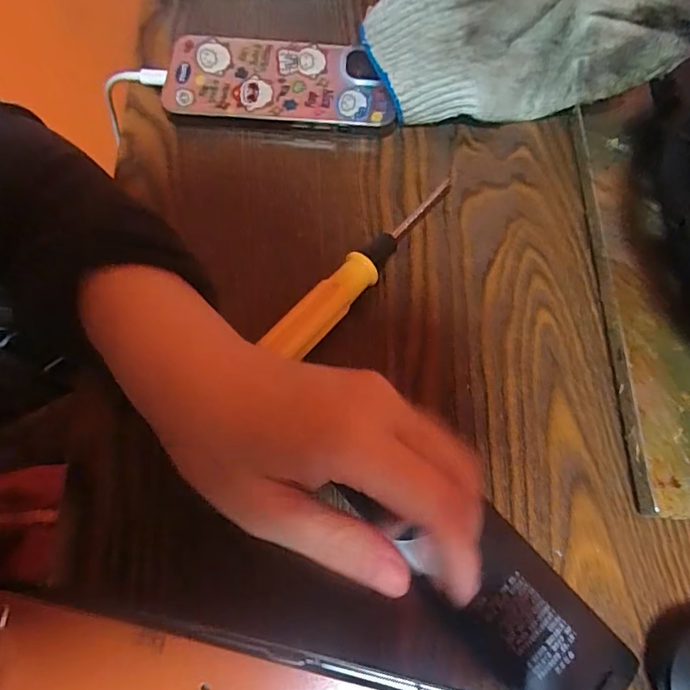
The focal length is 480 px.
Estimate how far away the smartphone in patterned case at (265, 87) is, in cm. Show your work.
Edges: (163, 84), (393, 102)
True span ≈ 14.4 cm
Span in the image = √((393 − 163)² + (102 − 84)²) = 231 px
Depth = focal length × true span ÷ span in the image = 480 × 14.4 ÷ 231 = 29.9 cm
